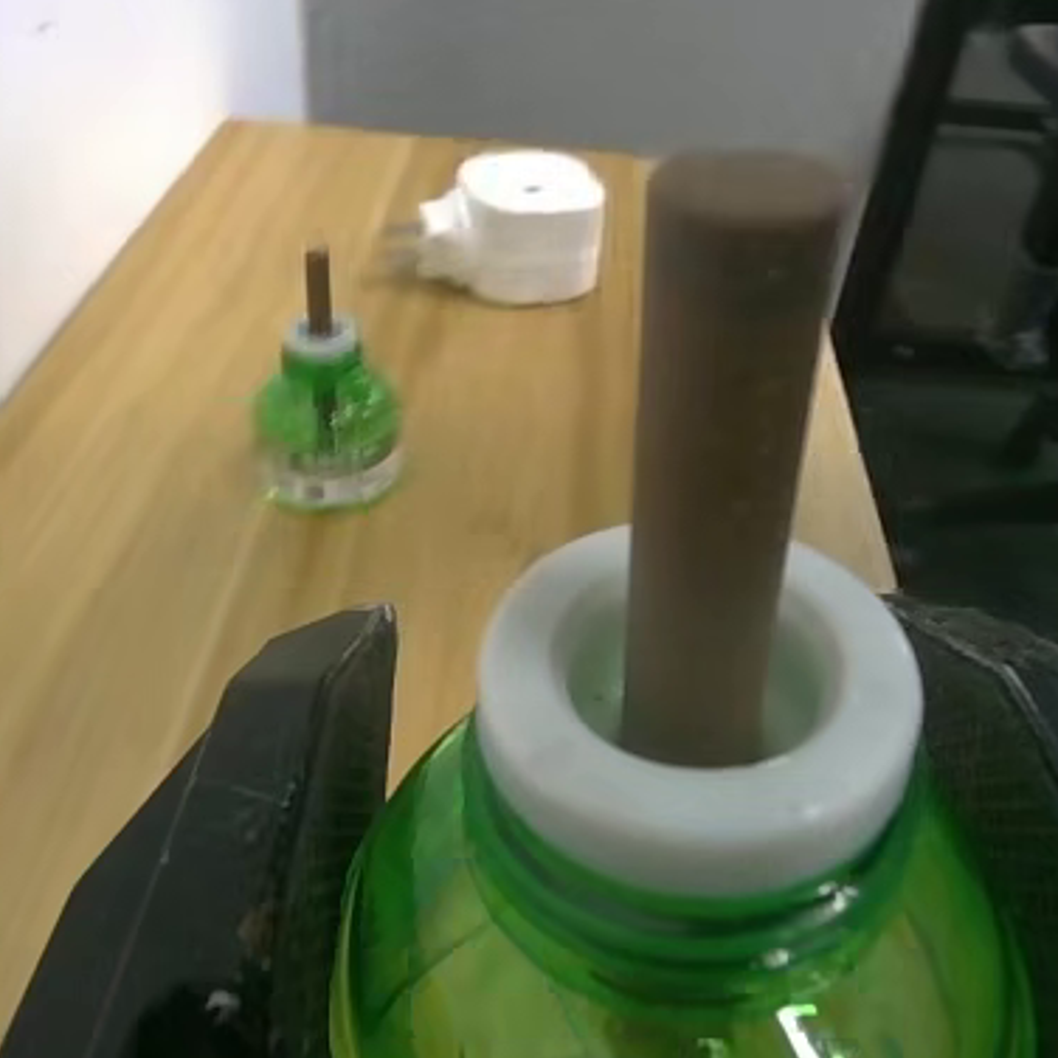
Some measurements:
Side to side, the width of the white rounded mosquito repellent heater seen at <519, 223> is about 7.2 cm.
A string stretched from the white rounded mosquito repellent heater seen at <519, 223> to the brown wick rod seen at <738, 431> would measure 38.5 cm.
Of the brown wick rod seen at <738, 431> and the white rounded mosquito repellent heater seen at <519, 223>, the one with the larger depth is the white rounded mosquito repellent heater.
